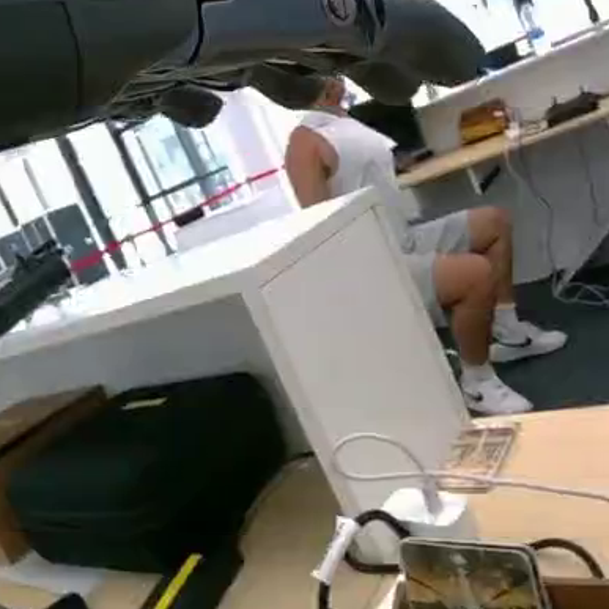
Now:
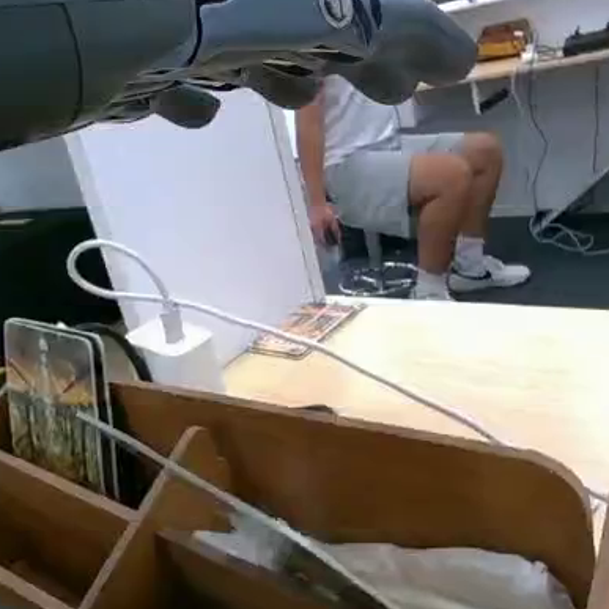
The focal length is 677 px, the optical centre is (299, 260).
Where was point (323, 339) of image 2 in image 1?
[500, 467]
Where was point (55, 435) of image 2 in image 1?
out of view
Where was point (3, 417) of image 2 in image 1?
out of view
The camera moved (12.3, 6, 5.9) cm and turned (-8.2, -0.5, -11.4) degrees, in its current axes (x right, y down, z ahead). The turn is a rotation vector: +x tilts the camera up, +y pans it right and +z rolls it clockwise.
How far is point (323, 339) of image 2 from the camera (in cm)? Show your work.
Same point in image 1: (500, 467)
Lens distortion: small
Corrected for the turn = (500, 467) rotated by (8.2, 0.5, 11.4) degrees = (465, 400)
Disparity in x = 465 - 323 = 142 px
Pixels from centre = 465 - 299 = 166 px
Depth = (focal length × move right - pixels from centre × move ahead) / disparity = (677 × 12.3 - 166 × 5.9) / 142 = (8327.1 - 979.4) / 142 = 7347.7 / 142 = 51.7 cm
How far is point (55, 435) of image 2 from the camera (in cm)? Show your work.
Same point in image 1: out of view, so can't triangulate
Depth by eye ≈ 21.8 cm
